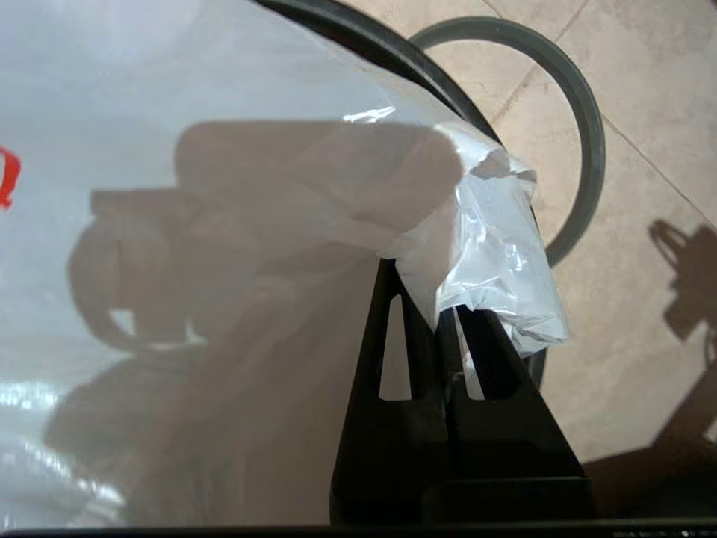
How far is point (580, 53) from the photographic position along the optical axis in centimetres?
47.6

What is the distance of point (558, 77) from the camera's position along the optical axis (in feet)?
1.55

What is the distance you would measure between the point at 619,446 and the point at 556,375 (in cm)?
11.5

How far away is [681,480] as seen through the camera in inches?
20.46

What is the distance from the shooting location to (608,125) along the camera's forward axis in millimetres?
487

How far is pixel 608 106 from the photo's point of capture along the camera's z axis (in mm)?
485

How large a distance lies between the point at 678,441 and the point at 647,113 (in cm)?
36.1

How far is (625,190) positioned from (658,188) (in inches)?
1.55

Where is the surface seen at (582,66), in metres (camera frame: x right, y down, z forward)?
(0.221, -0.200, 0.477)

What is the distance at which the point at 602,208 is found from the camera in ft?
1.62

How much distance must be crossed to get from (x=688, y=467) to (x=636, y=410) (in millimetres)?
99

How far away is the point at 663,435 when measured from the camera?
20.70 inches

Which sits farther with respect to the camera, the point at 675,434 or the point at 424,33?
the point at 675,434

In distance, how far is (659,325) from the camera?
515 mm

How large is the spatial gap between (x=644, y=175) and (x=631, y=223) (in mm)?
51

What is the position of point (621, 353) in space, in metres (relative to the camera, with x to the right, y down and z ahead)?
(0.279, 0.090, 0.510)

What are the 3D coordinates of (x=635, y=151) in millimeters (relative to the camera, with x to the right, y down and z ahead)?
(285, -121, 495)

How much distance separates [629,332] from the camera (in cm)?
51.0

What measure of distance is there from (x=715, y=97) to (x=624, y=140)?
0.392 ft
